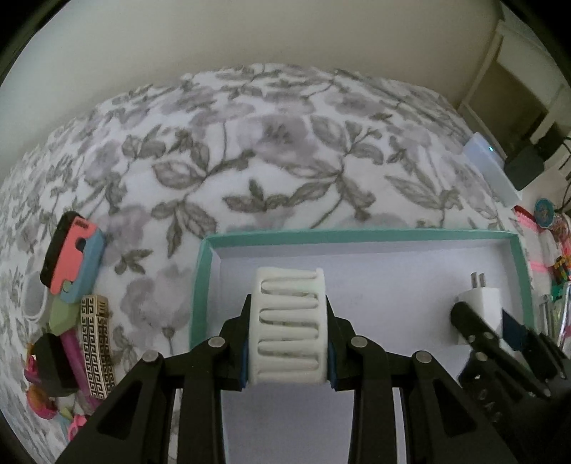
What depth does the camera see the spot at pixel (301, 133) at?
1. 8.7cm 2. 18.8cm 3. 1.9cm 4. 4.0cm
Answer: 2
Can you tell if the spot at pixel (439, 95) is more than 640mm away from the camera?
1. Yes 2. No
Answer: 2
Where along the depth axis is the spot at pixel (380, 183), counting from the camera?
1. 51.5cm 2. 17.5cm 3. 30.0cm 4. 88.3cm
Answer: 2
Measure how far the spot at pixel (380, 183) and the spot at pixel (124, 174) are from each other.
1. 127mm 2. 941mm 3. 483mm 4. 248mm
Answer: 4
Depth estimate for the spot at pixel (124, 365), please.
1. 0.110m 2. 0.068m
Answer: 1
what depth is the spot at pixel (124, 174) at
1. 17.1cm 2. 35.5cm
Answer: 1
